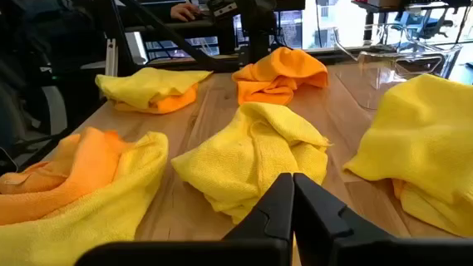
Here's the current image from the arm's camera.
If the orange cloth at <40, 190> were shoved to the left across the picture, would it head toward the middle or the edge? -> The edge.
If I add a logo on one half, which half makes it overlap the yellow microfiber towel at <445, 141>, left or right? -> Right.
